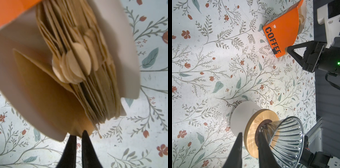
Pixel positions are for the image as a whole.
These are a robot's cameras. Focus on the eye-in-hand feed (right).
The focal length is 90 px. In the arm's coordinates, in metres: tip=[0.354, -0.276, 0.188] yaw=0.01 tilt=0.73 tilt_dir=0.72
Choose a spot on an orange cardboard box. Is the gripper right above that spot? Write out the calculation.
Orange cardboard box: at (280, 33)
Where the gripper would land: (210, 104)
Error right in the image ≈ 0.188 m
Error up in the image ≈ 0.191 m
Image right, in the arm's axes = (cos(yaw), sin(yaw)) = (cos(0.01), sin(0.01)) = (1.000, 0.010)
Image up, in the arm's axes = (-sin(yaw), cos(yaw)) = (-0.010, 1.000)
Move = error right × image right + error up × image up = 0.188 × (1.000, 0.010) + 0.191 × (-0.010, 1.000) = (0.186, 0.193) m
Goal = tip + move = (0.354, -0.276) + (0.186, 0.193) = (0.540, -0.083) m
Length of the move = √(0.186² + 0.193²) = 0.268 m
Lined up (within 0.02 m)? 0.268 ≥ 0.02, so no
